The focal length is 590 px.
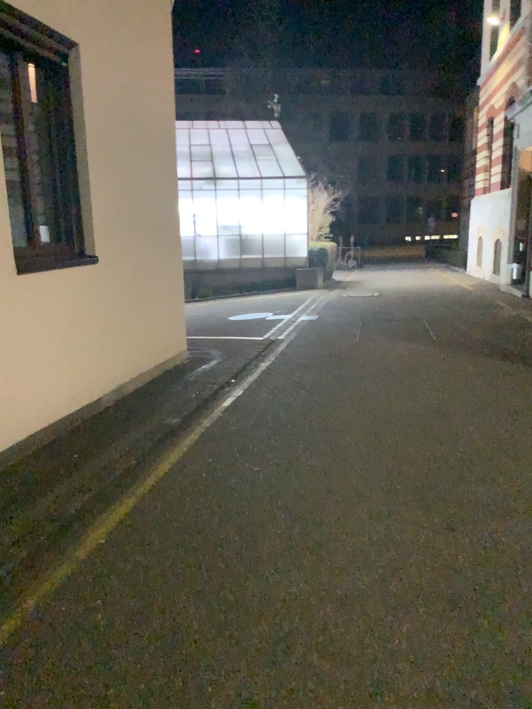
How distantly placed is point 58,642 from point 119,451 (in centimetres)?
203

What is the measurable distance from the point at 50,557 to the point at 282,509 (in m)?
1.23

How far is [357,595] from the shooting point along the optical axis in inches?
97.1

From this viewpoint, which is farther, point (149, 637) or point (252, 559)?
point (252, 559)

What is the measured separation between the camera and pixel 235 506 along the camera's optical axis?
336 centimetres

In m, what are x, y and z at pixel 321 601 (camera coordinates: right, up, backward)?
(0.24, -1.06, -2.44)

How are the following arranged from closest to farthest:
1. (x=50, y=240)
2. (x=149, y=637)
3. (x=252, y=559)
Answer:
(x=149, y=637) < (x=252, y=559) < (x=50, y=240)

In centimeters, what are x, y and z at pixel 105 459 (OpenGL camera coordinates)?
(-111, -79, -409)

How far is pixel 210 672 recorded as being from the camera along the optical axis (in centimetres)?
207

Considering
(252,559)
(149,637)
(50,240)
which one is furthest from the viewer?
(50,240)

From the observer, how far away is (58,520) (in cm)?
325

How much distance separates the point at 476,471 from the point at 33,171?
3.91 metres

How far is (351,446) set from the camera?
13.9ft

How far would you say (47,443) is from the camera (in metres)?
4.31

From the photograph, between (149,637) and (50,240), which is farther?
(50,240)

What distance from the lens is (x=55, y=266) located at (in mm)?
4551

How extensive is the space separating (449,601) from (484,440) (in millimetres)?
2033

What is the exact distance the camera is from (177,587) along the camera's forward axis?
260 cm

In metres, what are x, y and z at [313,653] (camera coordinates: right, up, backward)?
(0.18, -1.12, -2.14)

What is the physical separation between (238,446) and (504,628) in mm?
2394

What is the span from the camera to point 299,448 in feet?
13.9

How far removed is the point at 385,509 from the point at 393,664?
1208 millimetres
